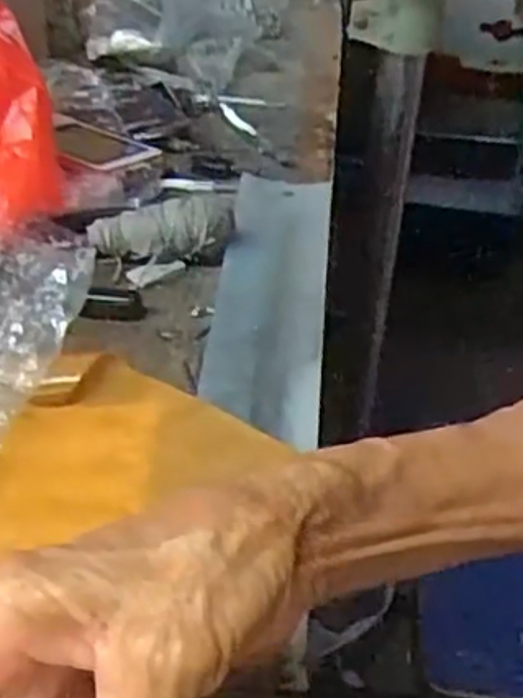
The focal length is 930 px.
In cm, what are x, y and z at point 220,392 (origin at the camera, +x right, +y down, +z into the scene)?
(-1.8, 1.9, 40.5)

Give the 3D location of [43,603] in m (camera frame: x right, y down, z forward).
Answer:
(-0.051, 0.059, 0.213)

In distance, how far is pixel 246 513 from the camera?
229 mm

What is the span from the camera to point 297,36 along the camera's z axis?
0.776 meters

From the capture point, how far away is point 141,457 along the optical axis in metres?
0.362

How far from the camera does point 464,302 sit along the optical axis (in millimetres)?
1824

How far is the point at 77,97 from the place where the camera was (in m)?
0.621

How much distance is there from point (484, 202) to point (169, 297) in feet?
5.326

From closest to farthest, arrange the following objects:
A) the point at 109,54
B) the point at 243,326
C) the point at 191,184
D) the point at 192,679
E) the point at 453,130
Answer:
the point at 192,679 < the point at 243,326 < the point at 191,184 < the point at 109,54 < the point at 453,130

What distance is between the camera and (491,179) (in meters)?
1.980

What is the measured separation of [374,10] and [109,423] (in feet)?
1.584

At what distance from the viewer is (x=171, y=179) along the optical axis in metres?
0.562

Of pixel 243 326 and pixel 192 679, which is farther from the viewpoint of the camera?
pixel 243 326

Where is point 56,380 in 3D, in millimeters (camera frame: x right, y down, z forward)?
(-86, 14, 393)

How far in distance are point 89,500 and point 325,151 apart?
1.115 feet

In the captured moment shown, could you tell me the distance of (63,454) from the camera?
371mm

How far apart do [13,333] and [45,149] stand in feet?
0.459

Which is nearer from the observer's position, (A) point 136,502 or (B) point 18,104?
(A) point 136,502

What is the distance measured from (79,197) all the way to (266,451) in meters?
0.228

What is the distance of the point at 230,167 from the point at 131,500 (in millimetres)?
296

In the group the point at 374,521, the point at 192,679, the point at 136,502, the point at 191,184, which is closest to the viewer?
the point at 192,679

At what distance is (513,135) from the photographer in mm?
1928
